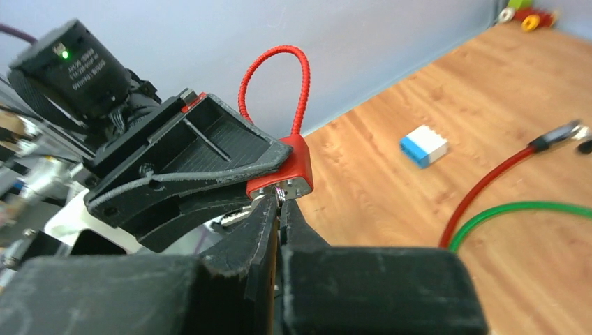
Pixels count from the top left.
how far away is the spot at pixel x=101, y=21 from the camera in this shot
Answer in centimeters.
The camera is 53.2 centimeters from the spot at pixel x=101, y=21.

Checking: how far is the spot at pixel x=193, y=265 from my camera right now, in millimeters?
Around 34 millimeters.

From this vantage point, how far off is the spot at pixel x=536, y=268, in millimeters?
Approximately 406 millimeters.

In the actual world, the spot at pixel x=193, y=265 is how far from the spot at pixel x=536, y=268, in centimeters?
Approximately 52.4 centimeters.

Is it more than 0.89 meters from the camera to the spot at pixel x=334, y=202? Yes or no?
No.

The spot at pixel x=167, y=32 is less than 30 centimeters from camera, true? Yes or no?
No.

